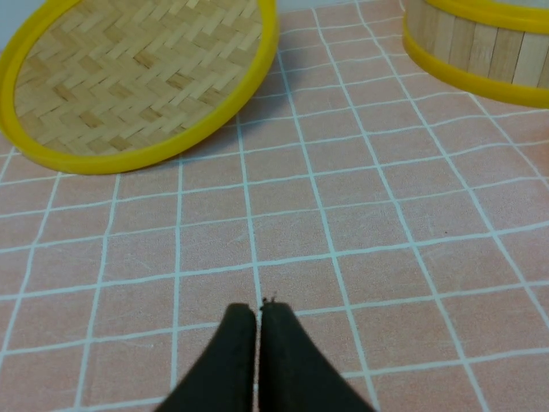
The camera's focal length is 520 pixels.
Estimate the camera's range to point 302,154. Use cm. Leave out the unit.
38.8
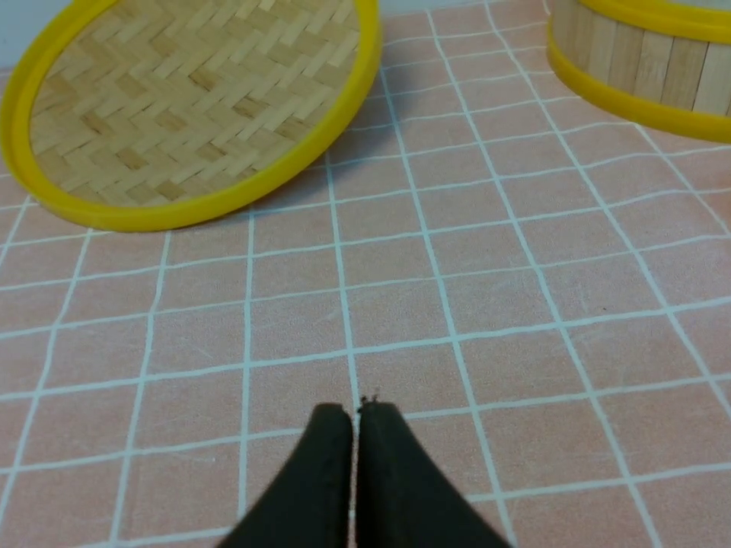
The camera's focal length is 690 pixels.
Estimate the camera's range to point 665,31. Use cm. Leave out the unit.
38.8
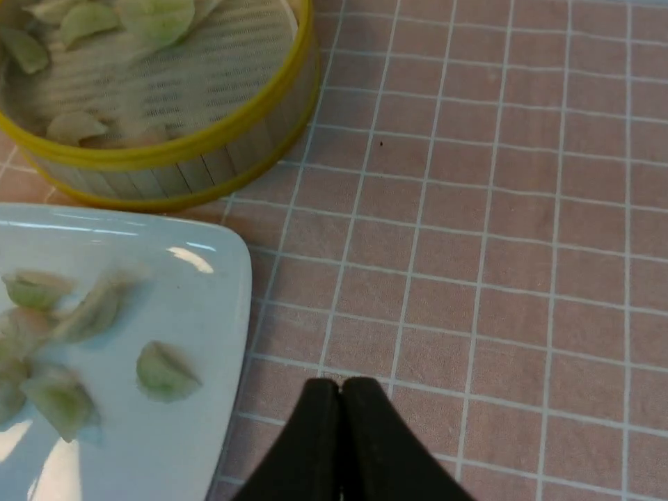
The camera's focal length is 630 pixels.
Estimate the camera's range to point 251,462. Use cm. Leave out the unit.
38.7
